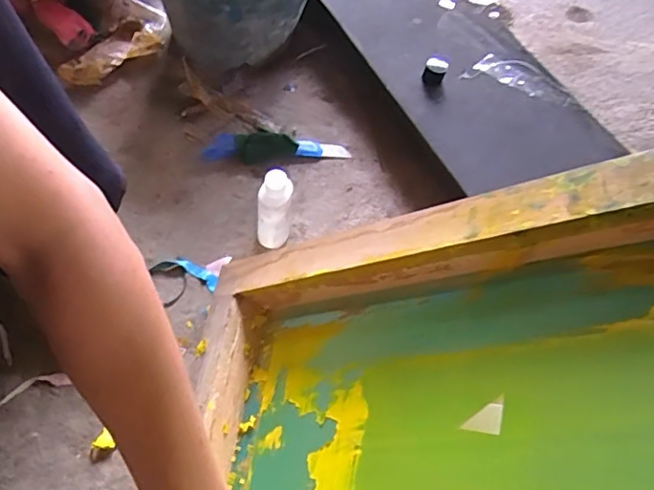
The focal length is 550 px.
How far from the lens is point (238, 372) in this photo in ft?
1.515

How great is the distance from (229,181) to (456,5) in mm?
394

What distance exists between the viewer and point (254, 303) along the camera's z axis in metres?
0.496

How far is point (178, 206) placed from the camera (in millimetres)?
586

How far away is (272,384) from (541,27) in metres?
0.690

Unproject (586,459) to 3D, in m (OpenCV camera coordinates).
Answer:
(0.132, 0.109, 0.308)

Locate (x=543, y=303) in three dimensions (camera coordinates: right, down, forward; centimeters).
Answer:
(13.3, 3.5, 36.3)

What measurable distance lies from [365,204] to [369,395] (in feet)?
0.869

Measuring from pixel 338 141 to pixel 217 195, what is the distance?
0.161 meters

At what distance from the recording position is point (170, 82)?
2.214 feet

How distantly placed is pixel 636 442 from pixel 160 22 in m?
0.704

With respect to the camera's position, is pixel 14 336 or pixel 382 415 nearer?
pixel 382 415

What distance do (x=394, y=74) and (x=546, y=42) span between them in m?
0.309

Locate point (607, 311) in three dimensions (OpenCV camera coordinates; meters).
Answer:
(0.160, 0.037, 0.341)

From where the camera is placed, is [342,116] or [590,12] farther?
[590,12]

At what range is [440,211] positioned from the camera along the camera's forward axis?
0.396 meters

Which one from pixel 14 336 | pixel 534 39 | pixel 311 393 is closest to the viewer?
pixel 311 393

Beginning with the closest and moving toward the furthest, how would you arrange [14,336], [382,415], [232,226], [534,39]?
[382,415] → [14,336] → [232,226] → [534,39]

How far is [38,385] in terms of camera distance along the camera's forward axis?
1.536ft

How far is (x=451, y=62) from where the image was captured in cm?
67.8

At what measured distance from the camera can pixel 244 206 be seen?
59.2 centimetres

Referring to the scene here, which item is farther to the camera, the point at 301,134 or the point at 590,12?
the point at 590,12

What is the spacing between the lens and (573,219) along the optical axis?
340mm
